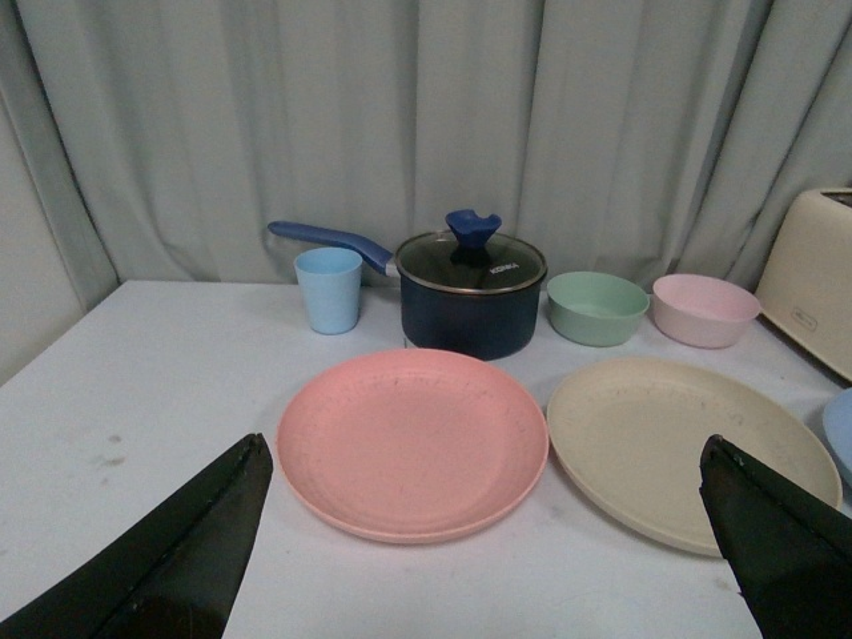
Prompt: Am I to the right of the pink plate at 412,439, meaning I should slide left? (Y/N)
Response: Y

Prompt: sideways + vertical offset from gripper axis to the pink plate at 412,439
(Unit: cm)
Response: 2.0 centimetres to the left; 25.0 centimetres down

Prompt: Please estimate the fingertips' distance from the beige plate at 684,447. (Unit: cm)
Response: approximately 42.9 centimetres

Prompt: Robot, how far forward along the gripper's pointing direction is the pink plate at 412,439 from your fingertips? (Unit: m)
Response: approximately 0.278 metres

